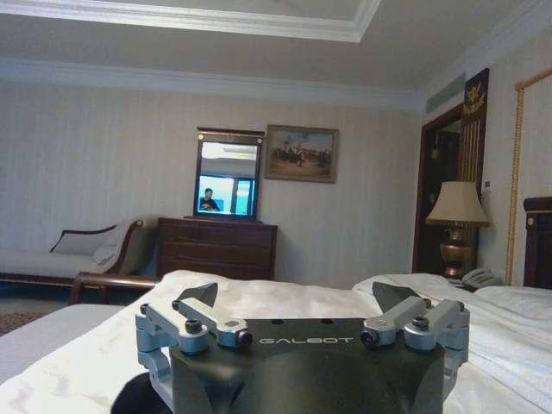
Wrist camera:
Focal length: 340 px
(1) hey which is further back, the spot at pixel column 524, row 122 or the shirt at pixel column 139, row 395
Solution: spot at pixel column 524, row 122
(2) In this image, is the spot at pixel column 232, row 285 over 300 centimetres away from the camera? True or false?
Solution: false
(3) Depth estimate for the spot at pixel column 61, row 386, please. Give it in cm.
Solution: 62
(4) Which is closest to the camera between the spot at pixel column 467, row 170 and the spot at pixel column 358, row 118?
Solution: spot at pixel column 467, row 170
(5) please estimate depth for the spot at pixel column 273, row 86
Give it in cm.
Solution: 379
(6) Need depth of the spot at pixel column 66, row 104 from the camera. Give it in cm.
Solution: 374
